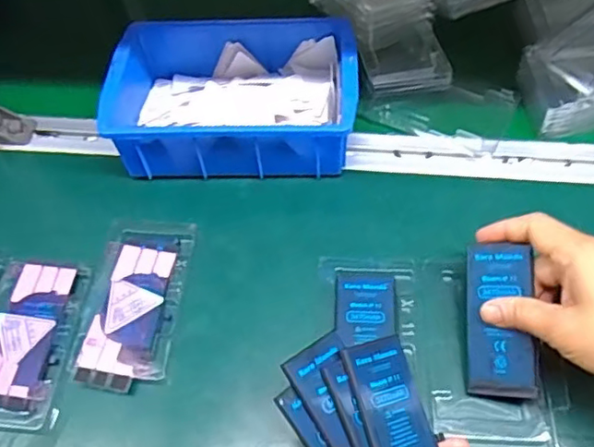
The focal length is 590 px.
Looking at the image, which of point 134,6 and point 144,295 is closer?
point 144,295

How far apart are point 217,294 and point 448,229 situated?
0.186m

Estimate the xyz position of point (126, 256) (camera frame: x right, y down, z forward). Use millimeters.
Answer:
(-133, 26, 462)

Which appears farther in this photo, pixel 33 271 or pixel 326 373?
pixel 33 271

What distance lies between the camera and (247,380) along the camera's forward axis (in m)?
0.414

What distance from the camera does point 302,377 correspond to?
13.51 inches

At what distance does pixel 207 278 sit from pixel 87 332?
0.313ft

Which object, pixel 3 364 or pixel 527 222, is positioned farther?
pixel 3 364

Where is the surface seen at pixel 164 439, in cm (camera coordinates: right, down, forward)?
(-8.9, 14.5, 39.9)

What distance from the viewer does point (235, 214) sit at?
1.577ft

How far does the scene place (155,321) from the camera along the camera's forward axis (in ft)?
1.432

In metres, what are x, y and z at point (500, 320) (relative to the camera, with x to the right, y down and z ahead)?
(0.131, 0.063, 0.381)

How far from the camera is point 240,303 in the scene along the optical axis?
446mm

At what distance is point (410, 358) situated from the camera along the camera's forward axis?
15.92 inches

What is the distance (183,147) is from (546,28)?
0.340 metres

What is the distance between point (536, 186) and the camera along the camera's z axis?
0.483m

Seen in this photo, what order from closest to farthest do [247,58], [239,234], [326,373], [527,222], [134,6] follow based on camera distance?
[326,373], [527,222], [239,234], [247,58], [134,6]

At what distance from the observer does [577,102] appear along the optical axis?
48.2 centimetres

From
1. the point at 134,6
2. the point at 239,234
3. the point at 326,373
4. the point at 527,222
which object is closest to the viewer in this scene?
the point at 326,373

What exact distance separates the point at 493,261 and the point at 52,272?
0.327 m

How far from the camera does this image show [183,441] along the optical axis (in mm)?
398

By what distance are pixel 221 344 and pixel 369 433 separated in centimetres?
13.6

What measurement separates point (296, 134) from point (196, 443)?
23.4cm
